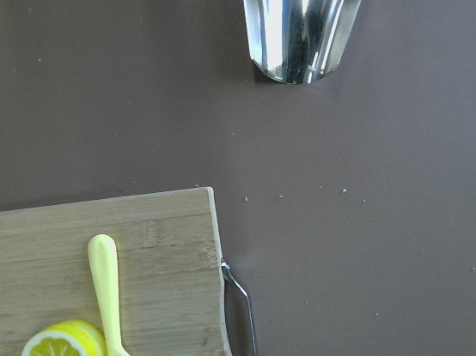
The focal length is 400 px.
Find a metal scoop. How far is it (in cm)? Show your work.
Pixel: (300, 5)
Opposite edges: (247, 23), (352, 23)
Apparent size = 352 − 247 = 105 px
Actual size ≈ 7.9 cm
Depth = focal length × actual size ÷ apparent size = 400 × 7.9 ÷ 105 = 30.1 cm
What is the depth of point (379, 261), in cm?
32.7
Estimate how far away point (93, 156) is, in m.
0.34
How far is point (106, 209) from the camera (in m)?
0.32
